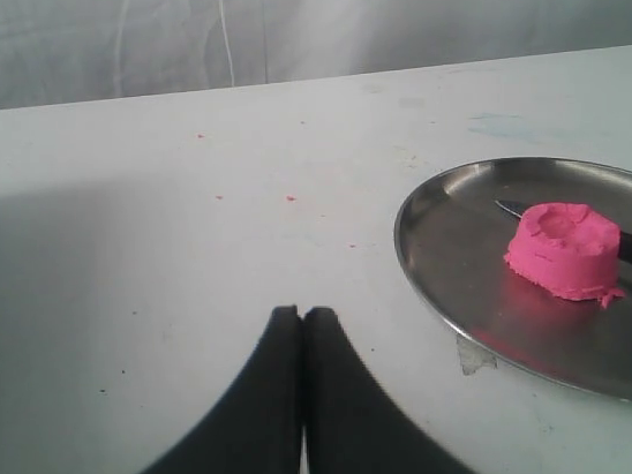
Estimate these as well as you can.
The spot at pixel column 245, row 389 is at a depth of 8.5 cm.
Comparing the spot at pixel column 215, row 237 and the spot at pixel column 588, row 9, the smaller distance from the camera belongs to the spot at pixel column 215, row 237.
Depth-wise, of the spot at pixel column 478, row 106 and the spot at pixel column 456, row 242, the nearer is the spot at pixel column 456, row 242.
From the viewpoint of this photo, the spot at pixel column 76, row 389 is 31.1 cm away.
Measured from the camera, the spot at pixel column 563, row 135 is 57.1 cm away.
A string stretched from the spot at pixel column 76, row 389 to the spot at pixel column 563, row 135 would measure 49.1 cm.
